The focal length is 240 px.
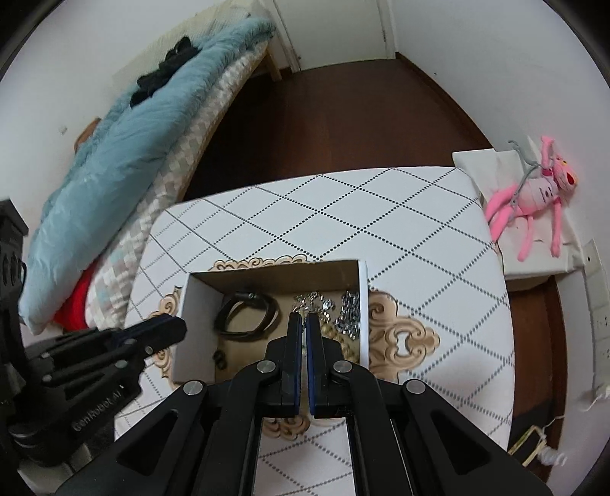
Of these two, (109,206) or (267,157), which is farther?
(267,157)

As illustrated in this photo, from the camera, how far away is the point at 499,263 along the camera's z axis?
204 millimetres

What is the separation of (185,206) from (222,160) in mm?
947

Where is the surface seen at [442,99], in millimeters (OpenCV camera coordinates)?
(823, -947, 966)

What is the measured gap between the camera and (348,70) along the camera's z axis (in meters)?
1.386

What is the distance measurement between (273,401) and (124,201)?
0.520m

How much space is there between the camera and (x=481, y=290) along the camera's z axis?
202 millimetres

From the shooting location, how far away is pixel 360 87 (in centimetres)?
121.1

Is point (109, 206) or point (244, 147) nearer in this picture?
point (109, 206)

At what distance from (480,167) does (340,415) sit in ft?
2.471

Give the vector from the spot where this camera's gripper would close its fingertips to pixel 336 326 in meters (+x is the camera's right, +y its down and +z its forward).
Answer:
(0.032, 0.031, 0.100)

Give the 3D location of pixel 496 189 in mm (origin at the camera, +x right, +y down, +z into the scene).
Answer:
(550, -199, 480)

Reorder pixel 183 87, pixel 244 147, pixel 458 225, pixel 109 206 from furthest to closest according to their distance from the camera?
pixel 244 147 > pixel 183 87 > pixel 109 206 > pixel 458 225

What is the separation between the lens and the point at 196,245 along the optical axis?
0.340 meters

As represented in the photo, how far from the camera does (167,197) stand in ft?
1.574

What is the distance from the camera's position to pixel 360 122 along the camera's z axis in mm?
1038

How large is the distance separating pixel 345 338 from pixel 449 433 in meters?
0.179

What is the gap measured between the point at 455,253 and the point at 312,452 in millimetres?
266

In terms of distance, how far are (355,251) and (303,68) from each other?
2107 mm

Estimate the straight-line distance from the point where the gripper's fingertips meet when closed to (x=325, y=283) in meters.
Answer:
0.103

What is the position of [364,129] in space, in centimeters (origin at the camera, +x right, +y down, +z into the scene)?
(30.0, -63.5, 100.4)

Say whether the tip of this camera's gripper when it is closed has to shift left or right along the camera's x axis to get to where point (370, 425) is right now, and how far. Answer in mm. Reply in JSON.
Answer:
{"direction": "right", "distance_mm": 17}

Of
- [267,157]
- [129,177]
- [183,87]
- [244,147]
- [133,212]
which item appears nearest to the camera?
[129,177]

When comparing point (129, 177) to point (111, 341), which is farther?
point (129, 177)

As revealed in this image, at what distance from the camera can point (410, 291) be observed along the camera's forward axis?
0.747 feet

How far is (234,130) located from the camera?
1316mm

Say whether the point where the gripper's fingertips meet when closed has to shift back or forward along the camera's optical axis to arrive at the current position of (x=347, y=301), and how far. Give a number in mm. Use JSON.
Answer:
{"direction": "forward", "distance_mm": 107}
